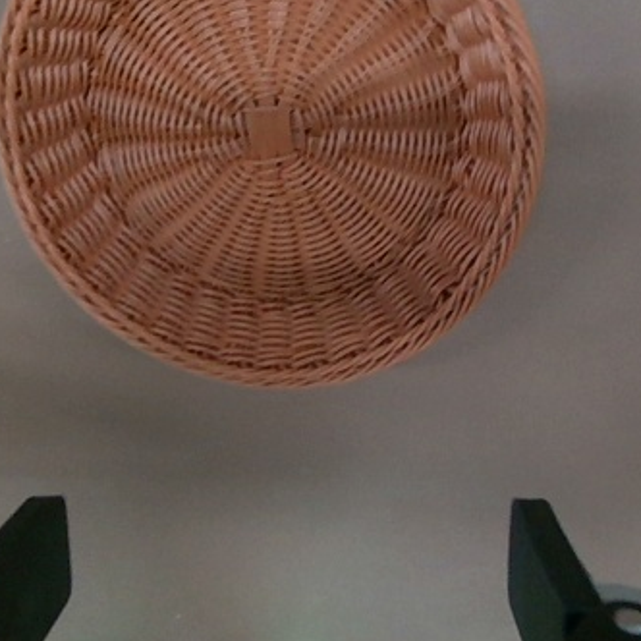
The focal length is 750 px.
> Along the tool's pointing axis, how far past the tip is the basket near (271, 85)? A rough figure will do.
0.28 m.
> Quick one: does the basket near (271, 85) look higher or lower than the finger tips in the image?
Higher.
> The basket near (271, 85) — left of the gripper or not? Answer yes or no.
Yes.
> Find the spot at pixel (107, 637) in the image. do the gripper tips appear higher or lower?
Higher.
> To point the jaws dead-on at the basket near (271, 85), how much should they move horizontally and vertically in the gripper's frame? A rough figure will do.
Left by 0.03 m, up by 0.11 m.
